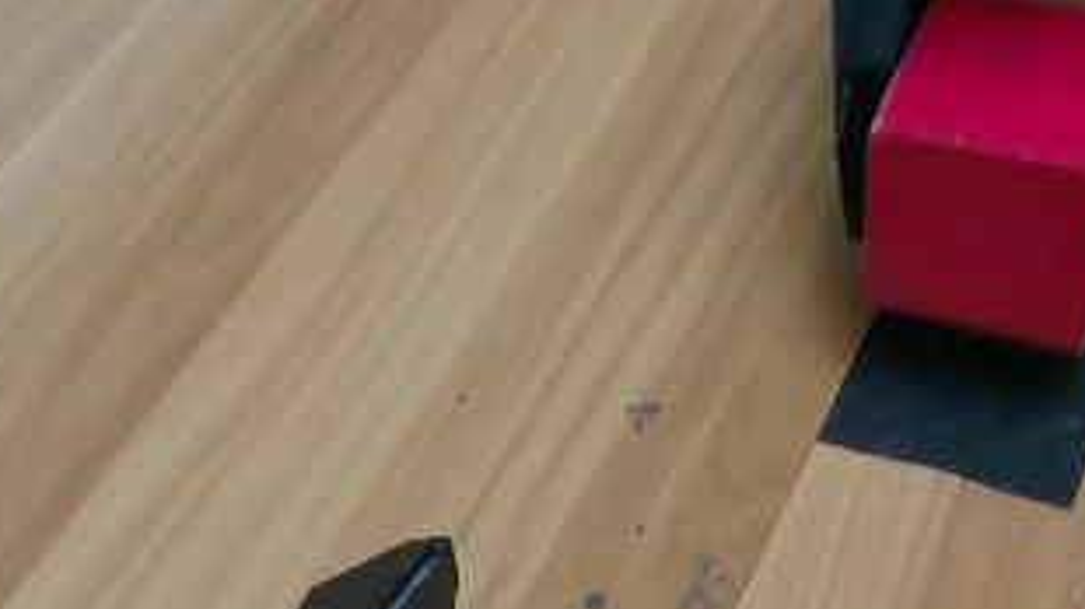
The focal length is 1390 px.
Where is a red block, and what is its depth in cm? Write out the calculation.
Position in the image: (1006, 131)
Opposite edges: (962, 325), (1037, 1)
Span in pixels = √((1037 − 962)² + (325 − 1)²) = 333 px
Real span ≈ 5.6 cm
Depth = focal length × real span / span in pixels = 1390 × 5.6 / 333 = 23.4 cm
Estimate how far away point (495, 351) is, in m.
0.296
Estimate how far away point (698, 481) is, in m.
0.273
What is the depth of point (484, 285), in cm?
30.5
